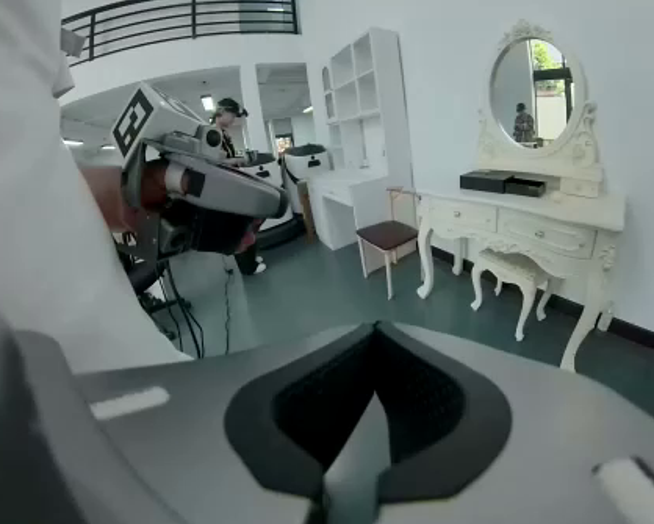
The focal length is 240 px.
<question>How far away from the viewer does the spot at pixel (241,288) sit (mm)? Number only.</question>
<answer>2384</answer>
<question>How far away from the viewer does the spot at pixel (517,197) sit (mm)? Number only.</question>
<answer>812</answer>
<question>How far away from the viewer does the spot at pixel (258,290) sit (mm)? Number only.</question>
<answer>2294</answer>
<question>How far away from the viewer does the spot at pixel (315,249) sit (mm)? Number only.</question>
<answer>2790</answer>
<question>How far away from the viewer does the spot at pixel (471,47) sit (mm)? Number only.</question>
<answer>849</answer>
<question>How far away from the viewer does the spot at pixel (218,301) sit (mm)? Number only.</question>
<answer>2264</answer>
